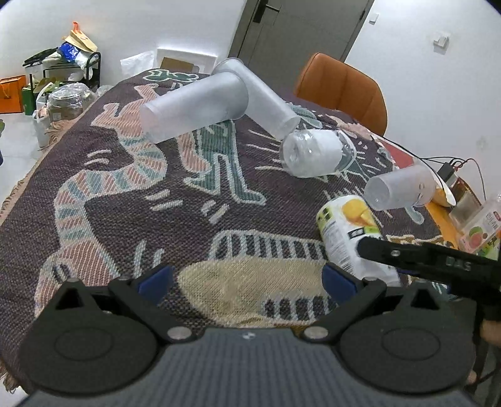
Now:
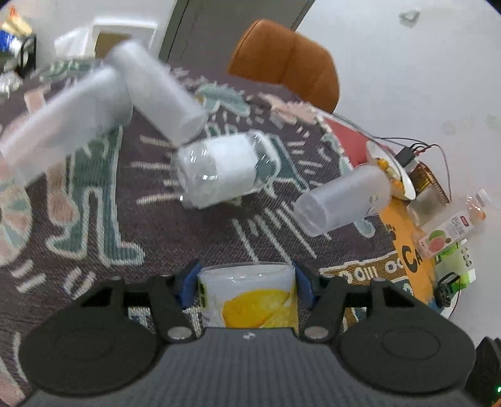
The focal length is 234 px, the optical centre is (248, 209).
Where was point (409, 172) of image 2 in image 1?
[450, 187]
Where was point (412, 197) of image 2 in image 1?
[453, 204]
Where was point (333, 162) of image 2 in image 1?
[388, 168]
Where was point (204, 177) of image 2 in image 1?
[310, 151]
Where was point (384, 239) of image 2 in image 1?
[432, 225]
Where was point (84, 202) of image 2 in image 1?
[214, 160]
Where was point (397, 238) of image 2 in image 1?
[442, 233]
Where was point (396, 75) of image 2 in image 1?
[434, 101]
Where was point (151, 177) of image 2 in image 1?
[263, 155]
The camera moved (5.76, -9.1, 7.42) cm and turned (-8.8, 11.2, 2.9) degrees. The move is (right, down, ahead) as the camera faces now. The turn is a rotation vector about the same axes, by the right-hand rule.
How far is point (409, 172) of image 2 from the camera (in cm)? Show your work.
Same point in image 1: (450, 187)
Lens distortion: too large to triangulate
Depth ≈ 62.0 cm
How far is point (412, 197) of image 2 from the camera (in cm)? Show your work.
Same point in image 1: (453, 204)
Lens distortion: too large to triangulate
Depth ≈ 49.1 cm
